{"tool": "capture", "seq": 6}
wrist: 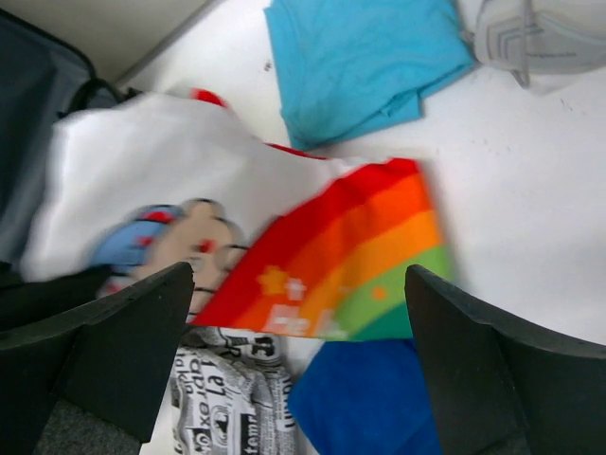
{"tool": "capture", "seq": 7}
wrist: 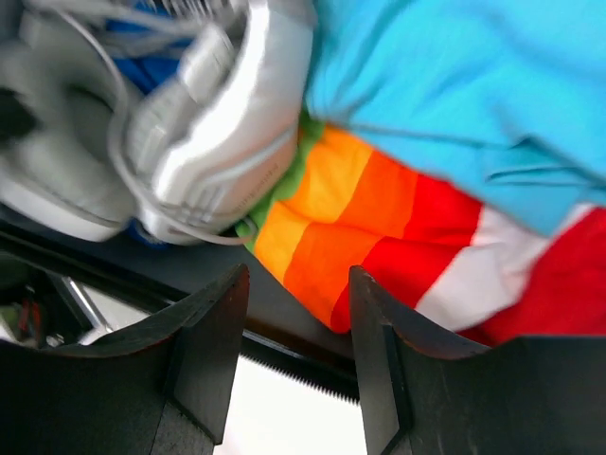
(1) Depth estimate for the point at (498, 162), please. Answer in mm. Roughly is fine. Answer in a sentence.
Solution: From the lens, the point at (498, 162) is about 162 mm away.
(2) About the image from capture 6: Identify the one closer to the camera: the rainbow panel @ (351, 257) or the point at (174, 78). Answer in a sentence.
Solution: For the rainbow panel @ (351, 257) versus the point at (174, 78), closer to the camera is the rainbow panel @ (351, 257).
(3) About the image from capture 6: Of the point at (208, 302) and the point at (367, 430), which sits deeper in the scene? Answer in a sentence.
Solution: Of the point at (208, 302) and the point at (367, 430), the one with the larger depth is the point at (367, 430).
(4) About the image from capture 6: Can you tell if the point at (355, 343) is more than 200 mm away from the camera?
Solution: yes
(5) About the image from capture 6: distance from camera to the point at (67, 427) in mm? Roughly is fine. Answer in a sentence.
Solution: The camera sees the point at (67, 427) at a depth of 75 mm.
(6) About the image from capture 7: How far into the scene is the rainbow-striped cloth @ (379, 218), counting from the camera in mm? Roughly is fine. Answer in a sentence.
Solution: The distance from the camera to the rainbow-striped cloth @ (379, 218) is 200 mm.
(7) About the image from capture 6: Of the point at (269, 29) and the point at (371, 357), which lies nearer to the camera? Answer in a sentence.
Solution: In the comparison between the point at (269, 29) and the point at (371, 357), the closer to the camera is the point at (371, 357).
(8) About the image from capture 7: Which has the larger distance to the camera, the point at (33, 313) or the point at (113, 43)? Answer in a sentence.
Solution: Of the point at (33, 313) and the point at (113, 43), the one farther from the camera is the point at (33, 313).
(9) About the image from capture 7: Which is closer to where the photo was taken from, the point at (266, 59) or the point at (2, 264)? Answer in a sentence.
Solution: Looking at the point at (266, 59) and the point at (2, 264), what sits nearer the lens is the point at (266, 59).
